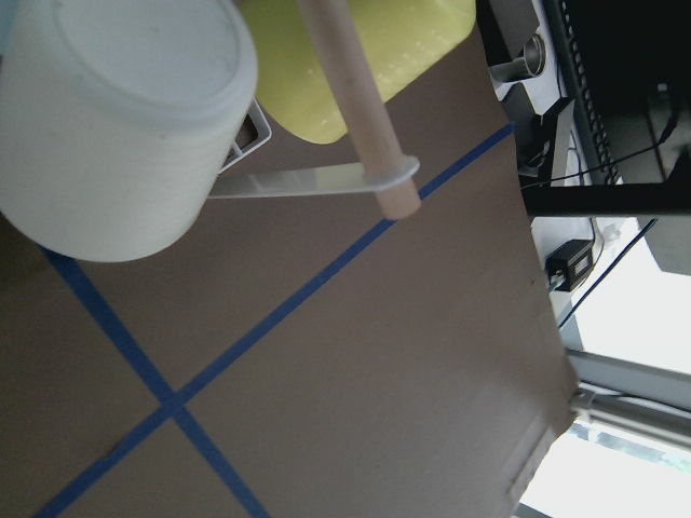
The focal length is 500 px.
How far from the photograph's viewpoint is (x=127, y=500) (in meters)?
0.287

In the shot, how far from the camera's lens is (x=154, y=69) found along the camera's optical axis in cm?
12.4

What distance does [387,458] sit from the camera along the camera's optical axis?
1.411 feet

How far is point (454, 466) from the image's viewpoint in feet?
1.629

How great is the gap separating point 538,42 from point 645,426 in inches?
18.87

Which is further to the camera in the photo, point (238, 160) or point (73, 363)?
point (238, 160)

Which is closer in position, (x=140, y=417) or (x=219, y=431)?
(x=140, y=417)

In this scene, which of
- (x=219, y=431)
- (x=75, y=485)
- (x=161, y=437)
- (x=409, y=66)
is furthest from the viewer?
(x=219, y=431)

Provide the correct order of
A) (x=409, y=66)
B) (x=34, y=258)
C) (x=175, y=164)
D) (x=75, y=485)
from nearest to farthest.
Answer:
(x=175, y=164) → (x=409, y=66) → (x=34, y=258) → (x=75, y=485)

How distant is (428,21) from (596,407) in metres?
0.595

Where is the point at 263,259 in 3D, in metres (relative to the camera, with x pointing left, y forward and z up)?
(0.055, 0.332, -0.001)

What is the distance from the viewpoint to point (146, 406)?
0.289 m

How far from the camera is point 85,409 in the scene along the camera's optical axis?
268 millimetres

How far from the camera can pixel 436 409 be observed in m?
0.470

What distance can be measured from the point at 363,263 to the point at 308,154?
97mm

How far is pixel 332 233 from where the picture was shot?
36.9 centimetres

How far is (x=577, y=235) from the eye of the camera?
0.827m

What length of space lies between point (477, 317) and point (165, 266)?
0.322 metres

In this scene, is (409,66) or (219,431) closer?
(409,66)

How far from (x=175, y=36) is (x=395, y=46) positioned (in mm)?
93

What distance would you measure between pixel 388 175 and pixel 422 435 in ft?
1.186

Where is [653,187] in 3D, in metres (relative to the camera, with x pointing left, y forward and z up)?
(-0.330, 0.536, 0.075)

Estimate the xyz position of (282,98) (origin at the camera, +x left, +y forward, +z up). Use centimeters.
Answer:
(2.7, 21.0, 6.7)
